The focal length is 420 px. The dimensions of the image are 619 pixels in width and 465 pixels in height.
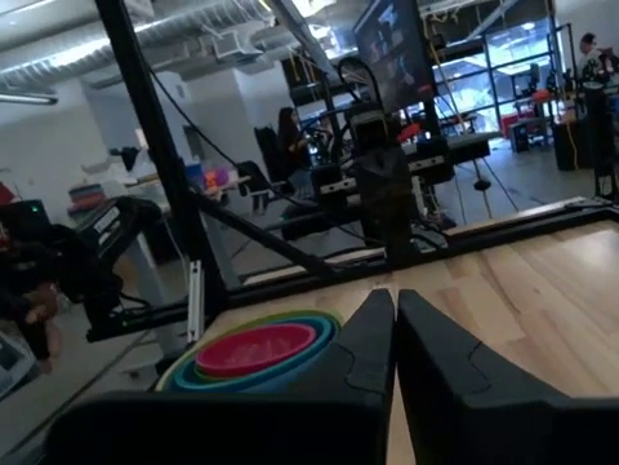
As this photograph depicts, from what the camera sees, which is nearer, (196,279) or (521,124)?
(196,279)

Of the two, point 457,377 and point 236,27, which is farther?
point 236,27

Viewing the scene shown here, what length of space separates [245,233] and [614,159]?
12.268ft

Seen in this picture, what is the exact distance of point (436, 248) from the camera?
733mm

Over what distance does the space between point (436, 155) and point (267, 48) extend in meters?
4.815

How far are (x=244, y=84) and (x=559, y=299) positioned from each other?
5.035 metres

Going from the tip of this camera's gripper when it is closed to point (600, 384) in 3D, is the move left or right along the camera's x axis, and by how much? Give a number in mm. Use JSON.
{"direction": "right", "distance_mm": 226}

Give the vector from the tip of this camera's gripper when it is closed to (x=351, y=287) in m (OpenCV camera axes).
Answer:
(0.052, 0.076, 0.618)

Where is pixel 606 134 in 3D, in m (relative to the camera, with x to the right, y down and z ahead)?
(2.474, -0.814, 3.240)

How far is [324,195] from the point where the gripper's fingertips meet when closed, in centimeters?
47.4

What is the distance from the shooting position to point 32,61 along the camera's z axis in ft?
14.467

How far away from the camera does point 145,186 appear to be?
2.544m

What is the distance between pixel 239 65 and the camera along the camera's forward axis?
5.007 m

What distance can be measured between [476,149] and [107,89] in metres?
4.873

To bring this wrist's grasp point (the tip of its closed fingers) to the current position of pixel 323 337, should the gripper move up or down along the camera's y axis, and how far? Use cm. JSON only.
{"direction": "down", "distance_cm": 7.8}

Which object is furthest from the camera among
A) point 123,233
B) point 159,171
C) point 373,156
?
point 123,233

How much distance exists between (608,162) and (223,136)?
4.021 metres

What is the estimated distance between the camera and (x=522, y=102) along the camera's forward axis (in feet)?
14.603

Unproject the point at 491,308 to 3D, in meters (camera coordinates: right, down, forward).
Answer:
(0.231, 0.095, 0.508)

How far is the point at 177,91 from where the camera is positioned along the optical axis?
16.755 feet

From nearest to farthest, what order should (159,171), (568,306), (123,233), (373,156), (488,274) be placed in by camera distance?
(568,306)
(373,156)
(488,274)
(159,171)
(123,233)

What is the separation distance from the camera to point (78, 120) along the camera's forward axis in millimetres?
4540

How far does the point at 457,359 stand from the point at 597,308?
0.478 meters

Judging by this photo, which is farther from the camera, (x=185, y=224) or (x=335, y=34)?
(x=335, y=34)

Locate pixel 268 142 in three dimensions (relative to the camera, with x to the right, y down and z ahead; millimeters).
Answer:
(-435, -987, 4697)

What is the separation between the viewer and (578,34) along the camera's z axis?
4.197 m

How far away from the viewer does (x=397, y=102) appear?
4.499 feet
